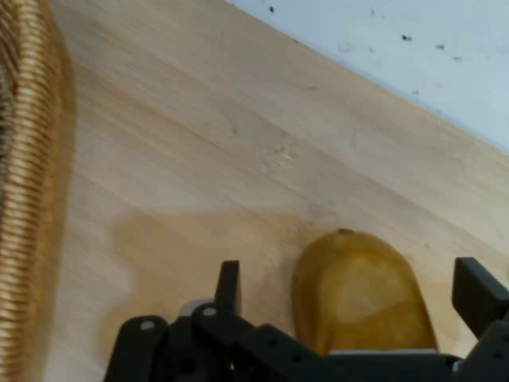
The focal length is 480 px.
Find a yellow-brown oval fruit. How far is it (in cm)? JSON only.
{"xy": [362, 294], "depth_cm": 17.8}
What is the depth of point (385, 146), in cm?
24.5
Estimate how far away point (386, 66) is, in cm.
25.5
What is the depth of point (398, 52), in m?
0.256
